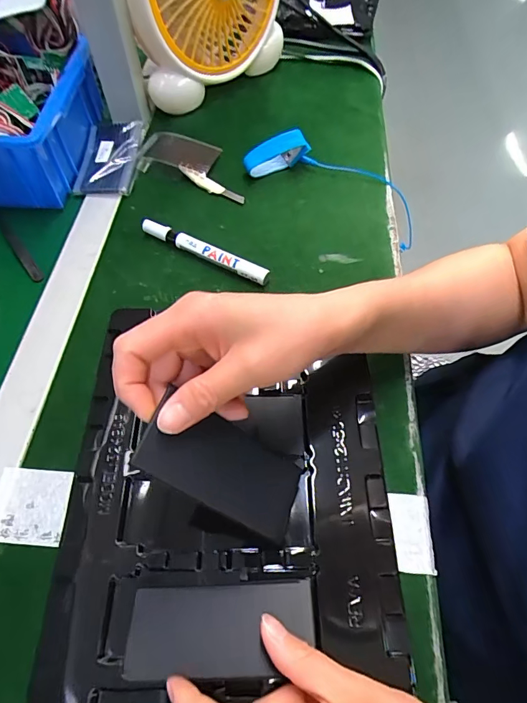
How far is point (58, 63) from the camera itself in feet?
1.394

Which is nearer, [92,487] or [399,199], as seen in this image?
[92,487]

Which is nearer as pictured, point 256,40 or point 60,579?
point 60,579

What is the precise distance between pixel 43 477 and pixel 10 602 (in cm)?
8.0

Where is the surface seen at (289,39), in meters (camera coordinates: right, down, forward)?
(0.037, -0.446, 0.604)

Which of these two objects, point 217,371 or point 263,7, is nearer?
point 217,371

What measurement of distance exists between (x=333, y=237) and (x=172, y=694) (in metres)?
0.387

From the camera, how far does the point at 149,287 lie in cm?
40.0

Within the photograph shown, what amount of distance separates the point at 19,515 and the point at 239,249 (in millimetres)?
288

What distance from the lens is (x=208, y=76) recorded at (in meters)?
0.524

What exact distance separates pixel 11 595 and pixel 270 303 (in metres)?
0.252

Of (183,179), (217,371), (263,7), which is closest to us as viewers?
(217,371)

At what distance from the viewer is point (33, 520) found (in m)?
0.297

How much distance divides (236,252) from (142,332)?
0.219 m

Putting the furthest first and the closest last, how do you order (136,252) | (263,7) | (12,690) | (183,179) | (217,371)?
1. (263,7)
2. (183,179)
3. (136,252)
4. (12,690)
5. (217,371)

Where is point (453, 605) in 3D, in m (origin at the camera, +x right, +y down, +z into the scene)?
(0.141, 0.188, 0.312)

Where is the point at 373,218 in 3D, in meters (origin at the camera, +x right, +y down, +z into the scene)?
(0.117, -0.142, 0.451)

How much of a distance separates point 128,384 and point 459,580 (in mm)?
278

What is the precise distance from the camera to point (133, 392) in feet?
0.726

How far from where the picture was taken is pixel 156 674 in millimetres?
239

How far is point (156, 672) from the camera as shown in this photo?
24.0 centimetres

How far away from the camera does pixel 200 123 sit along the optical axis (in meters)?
0.521

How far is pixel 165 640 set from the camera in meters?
0.251
